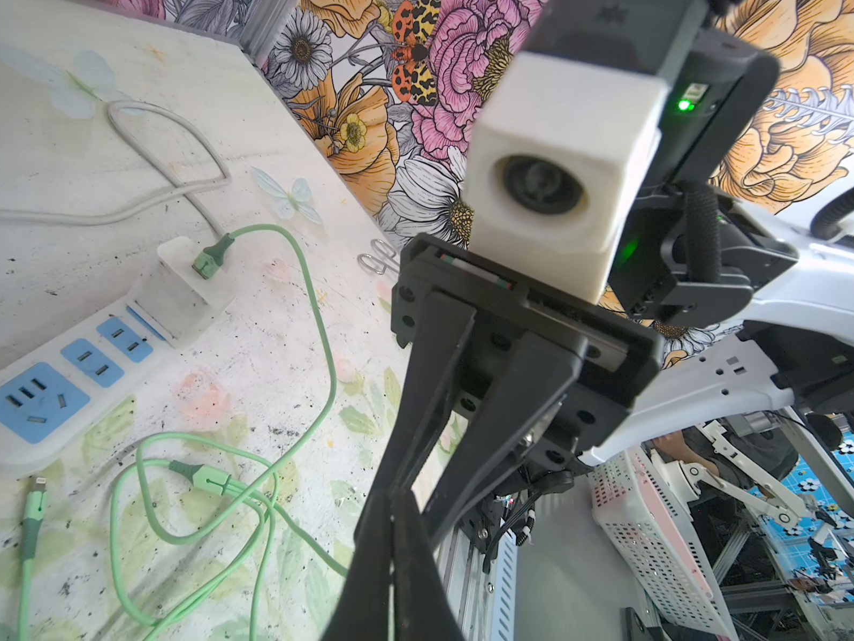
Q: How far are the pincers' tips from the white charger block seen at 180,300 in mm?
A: Close to 223 millimeters.
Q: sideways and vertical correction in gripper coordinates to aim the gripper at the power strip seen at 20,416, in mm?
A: Move the gripper 205 millimeters left and 50 millimeters down.
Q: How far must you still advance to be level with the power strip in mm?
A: About 88 millimeters along the axis.
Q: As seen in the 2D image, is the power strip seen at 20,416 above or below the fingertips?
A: The power strip seen at 20,416 appears above the fingertips in the 2D image.
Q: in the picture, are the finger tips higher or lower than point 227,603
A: In the picture, the finger tips appear higher than point 227,603.
